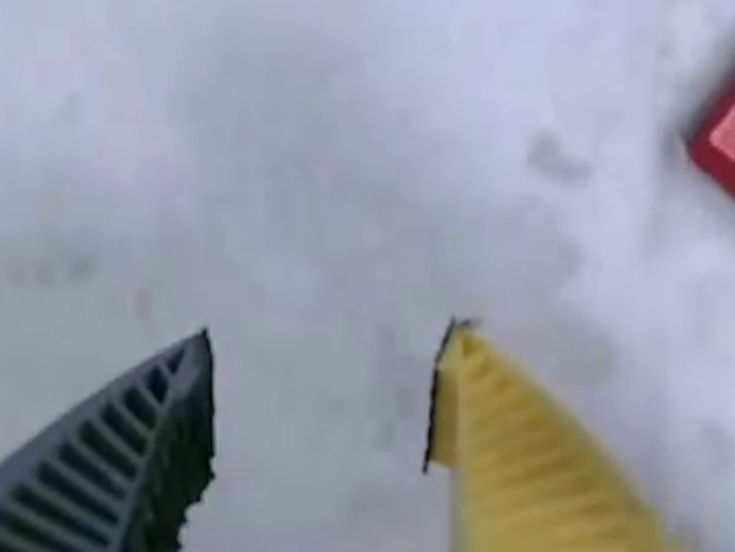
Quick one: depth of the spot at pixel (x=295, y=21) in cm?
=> 16.5 centimetres.
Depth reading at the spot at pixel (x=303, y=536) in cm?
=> 16.4 centimetres.
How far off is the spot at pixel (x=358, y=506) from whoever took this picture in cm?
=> 16.5 centimetres.
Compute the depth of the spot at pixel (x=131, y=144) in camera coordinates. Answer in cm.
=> 15.9 centimetres.
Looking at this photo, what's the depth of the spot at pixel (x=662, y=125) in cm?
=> 17.9 centimetres.
